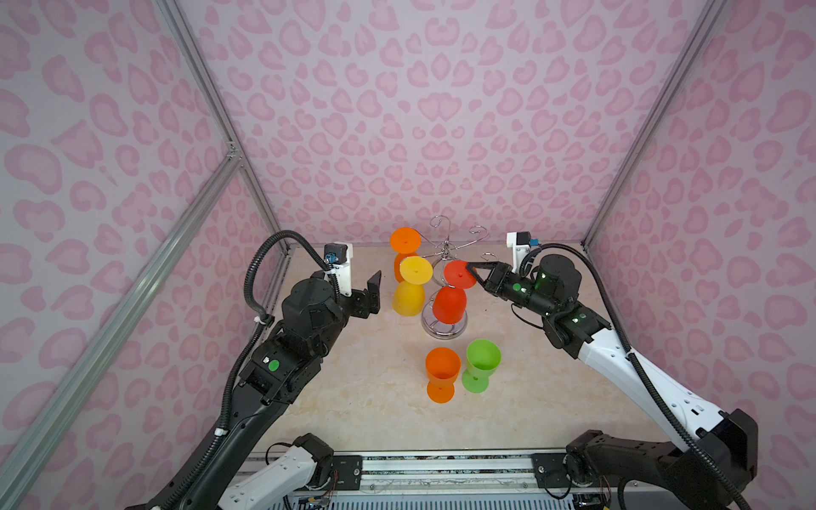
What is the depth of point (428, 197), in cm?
110.6
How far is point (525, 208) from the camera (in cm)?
114.3
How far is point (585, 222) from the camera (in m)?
1.197
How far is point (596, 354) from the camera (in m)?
0.511
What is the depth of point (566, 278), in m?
0.529
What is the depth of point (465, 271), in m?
0.703
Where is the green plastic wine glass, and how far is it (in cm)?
(483, 355), 82.4 cm
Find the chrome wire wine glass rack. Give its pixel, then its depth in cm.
(438, 254), 76.6 cm
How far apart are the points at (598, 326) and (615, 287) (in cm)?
69.4
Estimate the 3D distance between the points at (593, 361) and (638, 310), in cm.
62.8
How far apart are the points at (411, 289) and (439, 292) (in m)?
0.071
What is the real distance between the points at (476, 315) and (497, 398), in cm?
26.0
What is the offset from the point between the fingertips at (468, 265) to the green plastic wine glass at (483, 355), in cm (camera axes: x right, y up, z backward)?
5.7, -23.2, -11.3
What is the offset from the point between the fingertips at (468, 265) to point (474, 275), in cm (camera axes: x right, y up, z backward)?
1.0, -2.2, 2.3
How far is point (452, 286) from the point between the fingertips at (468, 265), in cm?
6.9
